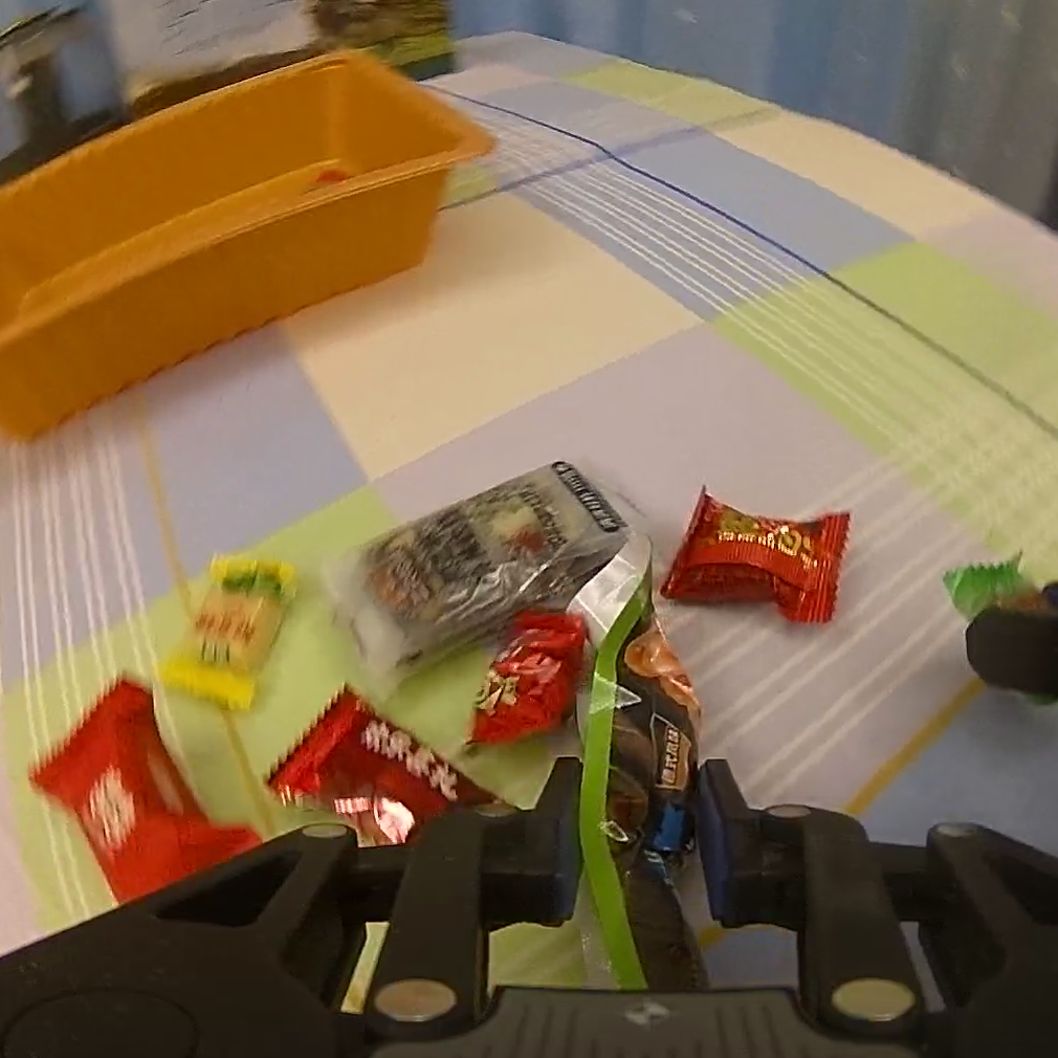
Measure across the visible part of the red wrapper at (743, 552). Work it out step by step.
Physical span ~ 4.3 cm
Endpoints: (683, 542), (839, 570)
Apparent span = sqrt((839 - 683)**2 + (570 - 542)**2) = 158 px
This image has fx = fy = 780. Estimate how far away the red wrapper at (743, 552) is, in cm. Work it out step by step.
Depth = focal length * physical span / apparent span = 780 * 4.3 / 158 = 21.2 cm
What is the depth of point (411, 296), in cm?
31.9
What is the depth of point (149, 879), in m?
0.143
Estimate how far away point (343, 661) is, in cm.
20.4
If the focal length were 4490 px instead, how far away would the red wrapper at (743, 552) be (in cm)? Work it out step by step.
Depth = focal length * physical span / apparent span = 4490 * 4.3 / 158 = 122.2 cm
